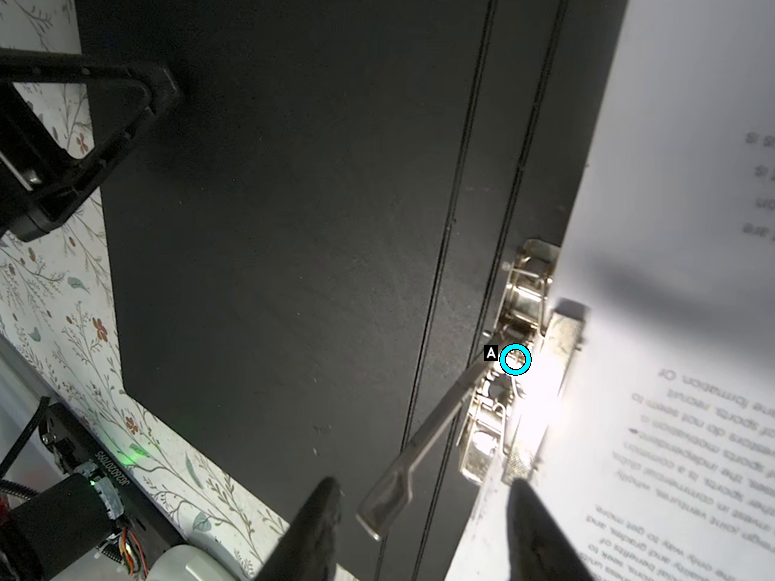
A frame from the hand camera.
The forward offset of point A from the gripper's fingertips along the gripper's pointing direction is 0.05 meters.
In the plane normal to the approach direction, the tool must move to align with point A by 0.03 meters right and 0.00 meters up.
